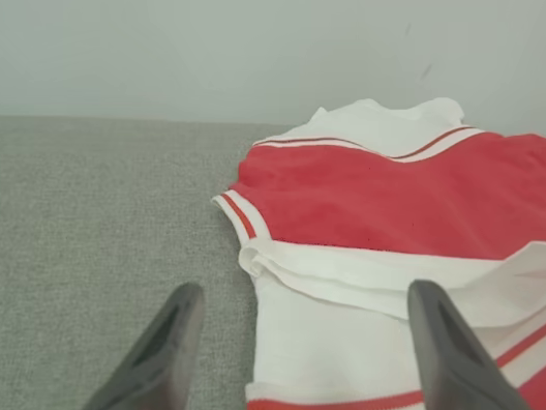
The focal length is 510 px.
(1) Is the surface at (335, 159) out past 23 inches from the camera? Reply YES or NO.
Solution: NO
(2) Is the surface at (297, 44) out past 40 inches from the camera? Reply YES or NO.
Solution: NO
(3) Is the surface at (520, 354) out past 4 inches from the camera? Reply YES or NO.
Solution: YES
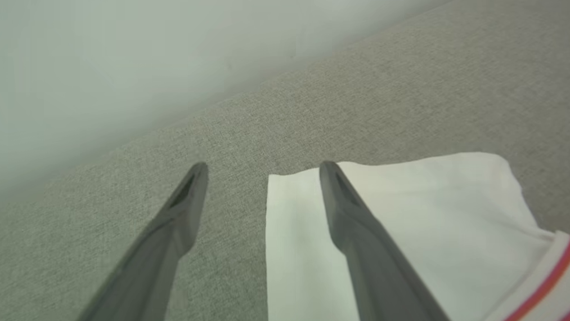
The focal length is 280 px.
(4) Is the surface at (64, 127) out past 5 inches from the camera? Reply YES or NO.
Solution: YES
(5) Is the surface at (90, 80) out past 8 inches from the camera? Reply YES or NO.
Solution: YES
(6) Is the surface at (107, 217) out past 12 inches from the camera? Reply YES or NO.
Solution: NO
